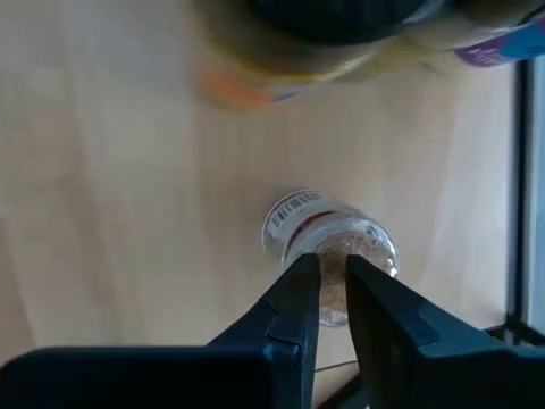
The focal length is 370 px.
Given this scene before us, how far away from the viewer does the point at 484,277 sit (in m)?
0.190

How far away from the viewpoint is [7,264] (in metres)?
0.192

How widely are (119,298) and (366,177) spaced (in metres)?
0.145

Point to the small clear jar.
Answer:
(332, 245)

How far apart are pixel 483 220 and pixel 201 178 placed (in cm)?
14.2

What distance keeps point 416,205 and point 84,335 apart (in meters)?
0.187

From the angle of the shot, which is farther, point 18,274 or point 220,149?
point 18,274

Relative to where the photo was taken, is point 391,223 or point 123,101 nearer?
point 123,101

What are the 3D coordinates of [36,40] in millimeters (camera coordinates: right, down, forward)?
(-108, -76, 177)

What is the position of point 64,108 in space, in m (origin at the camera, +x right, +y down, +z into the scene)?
(-0.100, -0.046, 0.184)

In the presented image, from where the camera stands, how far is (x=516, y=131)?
180 millimetres

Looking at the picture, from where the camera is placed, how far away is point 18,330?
7.81 inches

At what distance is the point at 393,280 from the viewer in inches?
3.32

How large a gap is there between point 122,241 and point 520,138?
21.6cm

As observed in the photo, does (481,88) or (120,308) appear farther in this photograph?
(120,308)

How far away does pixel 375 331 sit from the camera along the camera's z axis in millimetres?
74

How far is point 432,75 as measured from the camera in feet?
0.539

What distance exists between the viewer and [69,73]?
18.1cm
